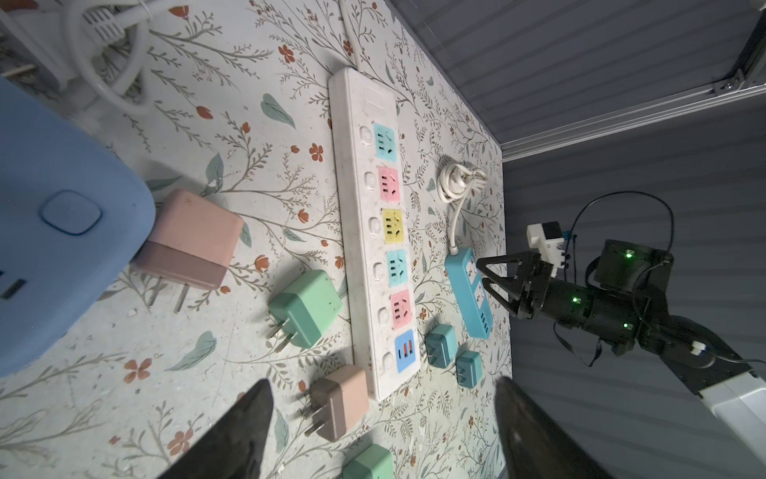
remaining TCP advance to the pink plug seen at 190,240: 7 cm
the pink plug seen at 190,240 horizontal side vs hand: left
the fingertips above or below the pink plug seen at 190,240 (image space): below
